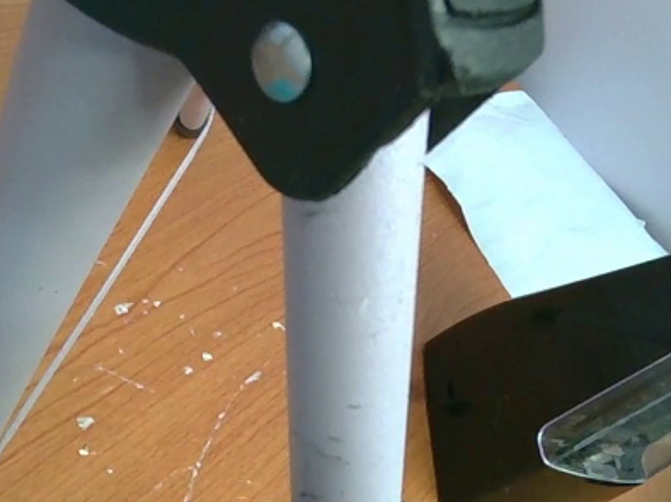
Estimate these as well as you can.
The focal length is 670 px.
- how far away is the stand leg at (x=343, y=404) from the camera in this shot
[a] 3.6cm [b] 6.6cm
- b
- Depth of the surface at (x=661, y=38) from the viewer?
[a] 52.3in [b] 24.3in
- b
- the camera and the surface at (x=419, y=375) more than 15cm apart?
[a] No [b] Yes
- b
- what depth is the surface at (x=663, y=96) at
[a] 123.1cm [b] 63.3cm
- b
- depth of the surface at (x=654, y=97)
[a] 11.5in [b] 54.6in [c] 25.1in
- c
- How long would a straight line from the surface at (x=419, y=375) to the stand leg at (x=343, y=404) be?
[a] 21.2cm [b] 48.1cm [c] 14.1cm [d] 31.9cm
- d
